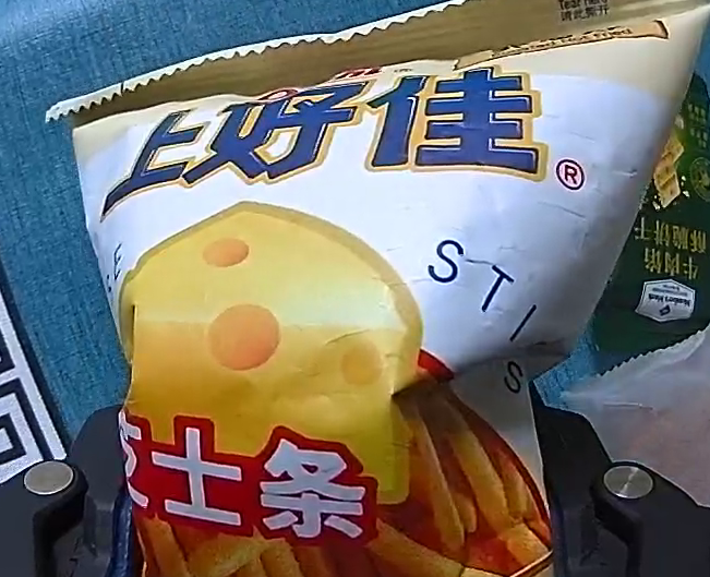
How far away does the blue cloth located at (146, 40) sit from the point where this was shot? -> 0.143 meters.
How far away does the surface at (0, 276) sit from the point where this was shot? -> 0.127 meters.
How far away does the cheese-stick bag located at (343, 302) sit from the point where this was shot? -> 0.076 meters.
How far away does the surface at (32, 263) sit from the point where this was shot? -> 0.130 meters.
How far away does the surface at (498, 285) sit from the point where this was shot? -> 0.078 meters.
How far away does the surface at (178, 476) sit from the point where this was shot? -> 0.078 meters.
